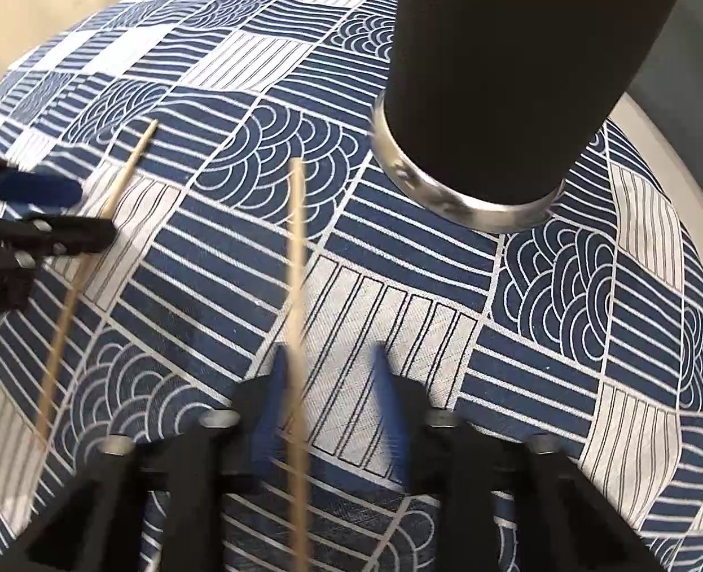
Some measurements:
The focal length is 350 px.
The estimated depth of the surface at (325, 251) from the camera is 6 inches.
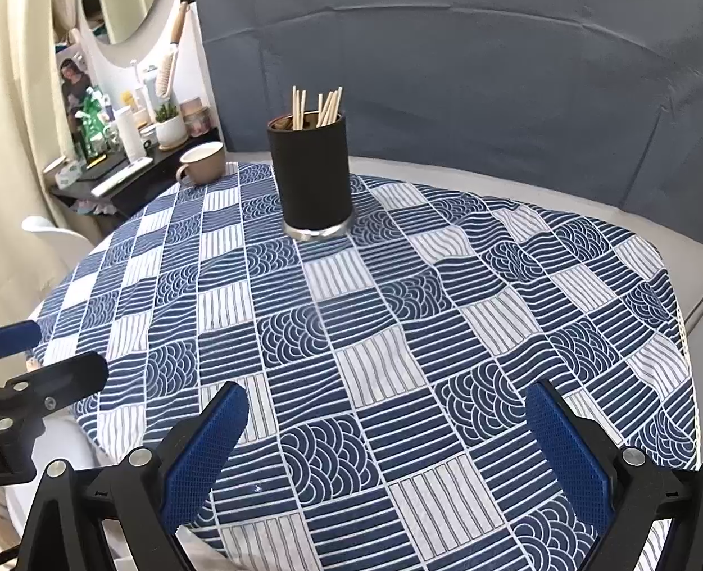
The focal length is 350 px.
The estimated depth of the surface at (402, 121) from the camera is 23 inches.
